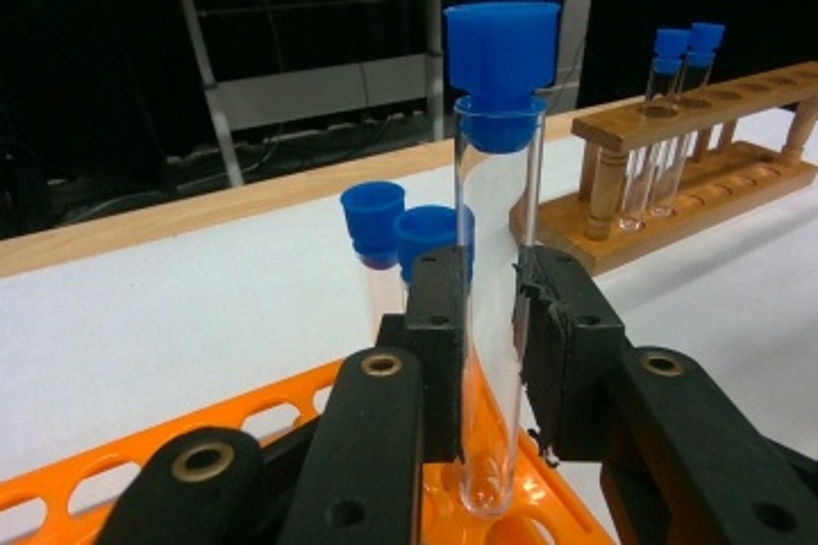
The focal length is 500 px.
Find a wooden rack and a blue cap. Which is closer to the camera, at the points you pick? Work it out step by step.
Wooden rack: at (741, 175), depth ≈ 36.9 cm
Blue cap: at (373, 200), depth ≈ 12.6 cm
Depths: 12.6 < 36.9
Closer to the camera: blue cap
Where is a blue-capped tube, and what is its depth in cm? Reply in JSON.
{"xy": [503, 32], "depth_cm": 5.8}
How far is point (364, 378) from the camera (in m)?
0.07
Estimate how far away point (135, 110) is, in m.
1.36
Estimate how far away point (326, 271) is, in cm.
29.9
